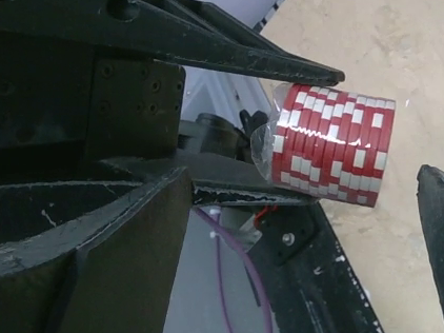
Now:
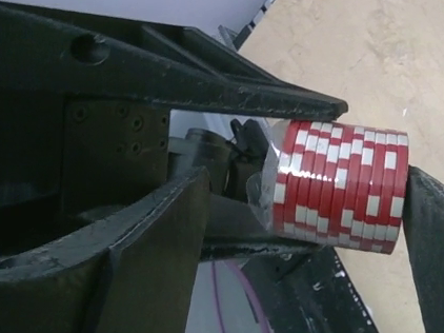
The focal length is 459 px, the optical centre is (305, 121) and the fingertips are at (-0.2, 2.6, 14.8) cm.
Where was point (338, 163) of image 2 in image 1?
[331, 120]
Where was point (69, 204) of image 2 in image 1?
[92, 151]
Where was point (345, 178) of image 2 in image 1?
[336, 133]
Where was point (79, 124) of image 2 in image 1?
[106, 80]
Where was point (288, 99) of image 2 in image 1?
[292, 64]
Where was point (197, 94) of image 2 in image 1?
[212, 54]
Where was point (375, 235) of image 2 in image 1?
[360, 186]
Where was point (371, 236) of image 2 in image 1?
[357, 187]
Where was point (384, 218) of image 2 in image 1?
[369, 170]
